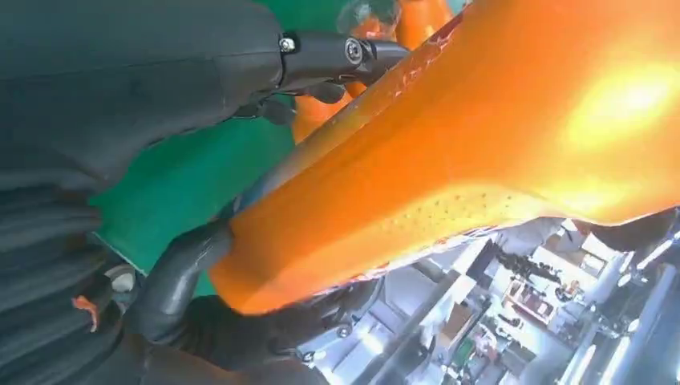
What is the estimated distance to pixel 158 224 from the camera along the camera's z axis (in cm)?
31.5

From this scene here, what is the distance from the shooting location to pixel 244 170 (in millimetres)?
355

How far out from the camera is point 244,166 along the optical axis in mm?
353

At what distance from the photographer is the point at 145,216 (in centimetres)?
30.4

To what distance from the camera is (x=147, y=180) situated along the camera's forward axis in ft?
0.960

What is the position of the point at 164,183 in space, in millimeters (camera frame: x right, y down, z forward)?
(-160, -9, 304)

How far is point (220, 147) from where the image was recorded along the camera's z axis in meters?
0.327

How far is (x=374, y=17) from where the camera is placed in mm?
325

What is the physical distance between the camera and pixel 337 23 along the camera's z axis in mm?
341

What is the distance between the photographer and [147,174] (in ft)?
0.955
